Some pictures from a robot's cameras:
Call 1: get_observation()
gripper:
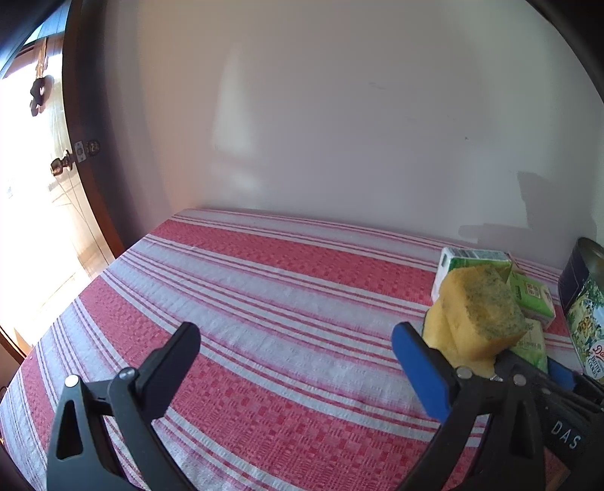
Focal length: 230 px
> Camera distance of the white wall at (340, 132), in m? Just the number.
0.256
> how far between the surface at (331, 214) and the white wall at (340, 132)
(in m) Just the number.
0.120
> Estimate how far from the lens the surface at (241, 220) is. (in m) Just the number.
0.356
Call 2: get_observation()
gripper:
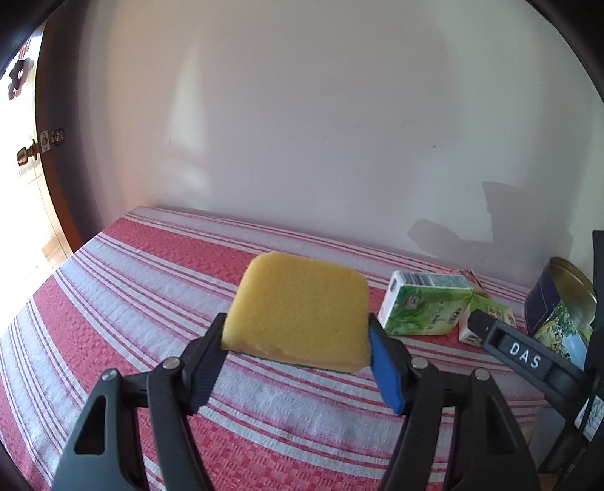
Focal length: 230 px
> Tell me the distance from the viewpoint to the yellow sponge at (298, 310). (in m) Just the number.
0.098
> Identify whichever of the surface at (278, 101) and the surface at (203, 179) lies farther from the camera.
surface at (203, 179)
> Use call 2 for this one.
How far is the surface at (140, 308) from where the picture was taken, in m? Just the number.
0.191
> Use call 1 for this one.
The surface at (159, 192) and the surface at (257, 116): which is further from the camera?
surface at (159, 192)
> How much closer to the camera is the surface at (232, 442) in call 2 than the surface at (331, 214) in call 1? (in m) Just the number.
0.223
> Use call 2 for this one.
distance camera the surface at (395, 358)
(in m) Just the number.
0.076
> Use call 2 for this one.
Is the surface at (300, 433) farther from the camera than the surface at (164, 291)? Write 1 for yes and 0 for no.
0
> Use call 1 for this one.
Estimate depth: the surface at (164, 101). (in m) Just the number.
0.320
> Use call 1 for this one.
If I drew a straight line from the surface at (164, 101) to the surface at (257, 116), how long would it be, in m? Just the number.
0.228
